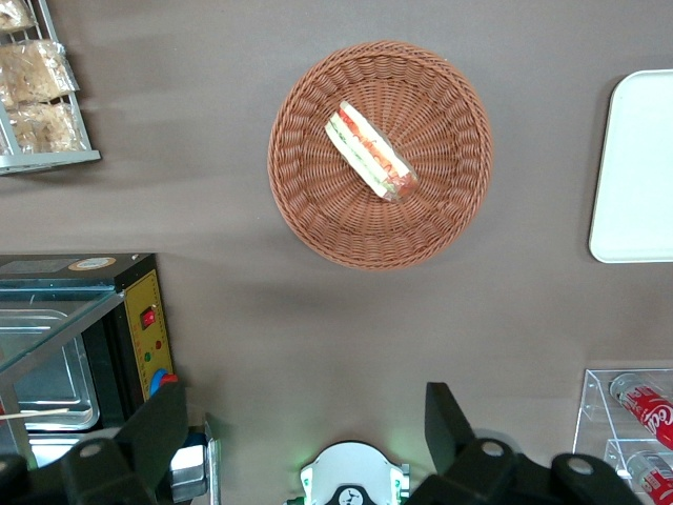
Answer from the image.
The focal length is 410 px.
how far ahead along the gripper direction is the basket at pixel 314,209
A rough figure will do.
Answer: The basket at pixel 314,209 is 45 centimetres ahead.
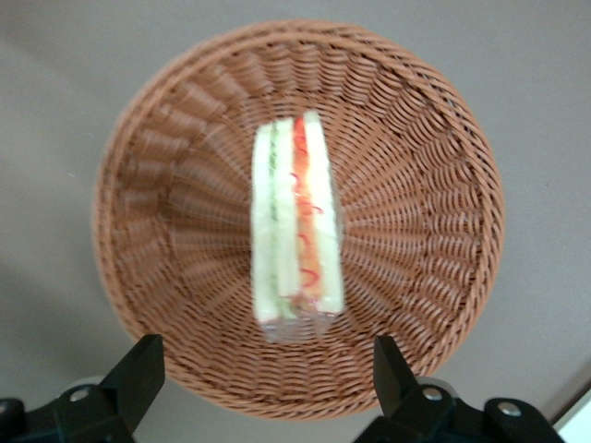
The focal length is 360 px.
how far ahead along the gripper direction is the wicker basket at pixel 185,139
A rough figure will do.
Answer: The wicker basket at pixel 185,139 is 13 centimetres ahead.
